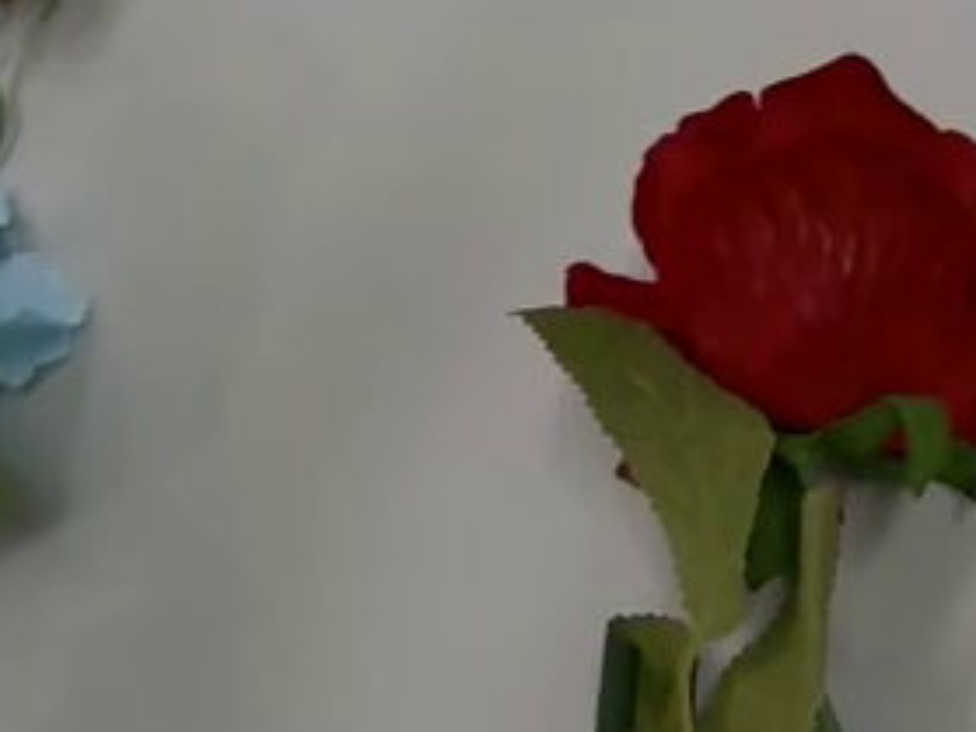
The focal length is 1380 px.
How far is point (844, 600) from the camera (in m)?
0.27
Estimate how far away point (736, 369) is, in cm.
23.7
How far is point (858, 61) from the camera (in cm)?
23.7
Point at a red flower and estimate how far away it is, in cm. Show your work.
Position in the image: (820, 243)
Opposite edges: (761, 407), (947, 131)
Size in the image = √((947 - 761)² + (407 - 131)²) = 333 px
True size ≈ 5.8 cm
Depth = focal length · true size / size in the image = 1380 · 5.8 / 333 = 24.0 cm
